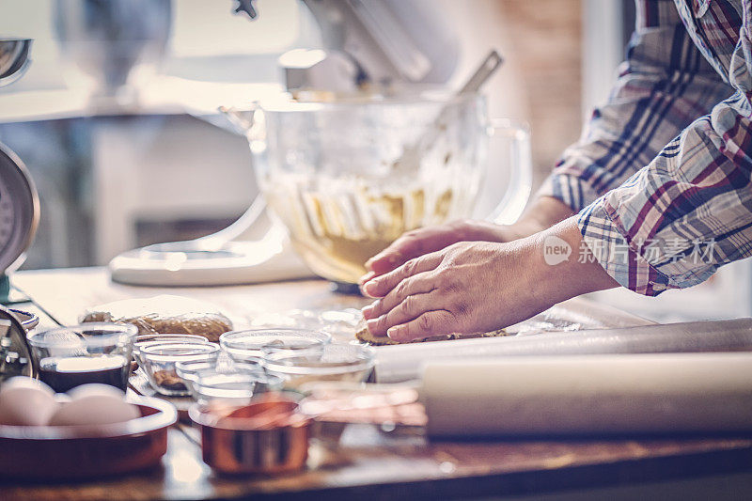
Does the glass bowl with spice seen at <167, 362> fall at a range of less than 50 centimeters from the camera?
No

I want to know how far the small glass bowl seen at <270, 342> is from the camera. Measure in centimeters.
Around 113.0 centimeters

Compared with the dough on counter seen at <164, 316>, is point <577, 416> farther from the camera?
No

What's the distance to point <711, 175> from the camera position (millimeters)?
Around 1129 millimeters

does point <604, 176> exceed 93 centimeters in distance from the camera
Yes

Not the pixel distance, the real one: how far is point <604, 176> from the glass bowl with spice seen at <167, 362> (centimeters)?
Around 61.9 centimeters

